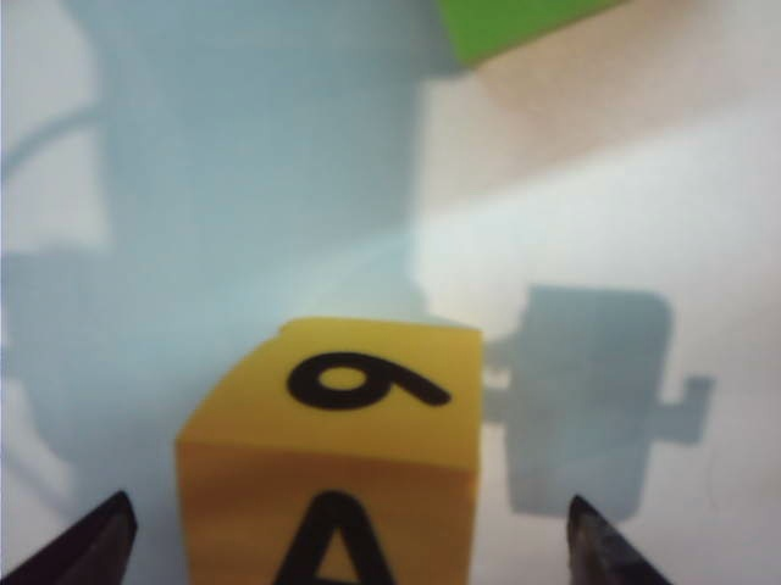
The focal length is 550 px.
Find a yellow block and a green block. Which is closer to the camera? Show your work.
Yellow block: at (331, 452), depth ≈ 8.5 cm
Green block: at (513, 24), depth ≈ 6.1 cm
Compare the depths: 6.1 < 8.5
Answer: green block
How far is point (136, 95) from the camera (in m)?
0.121
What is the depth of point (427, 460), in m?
0.084
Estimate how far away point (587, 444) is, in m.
0.137
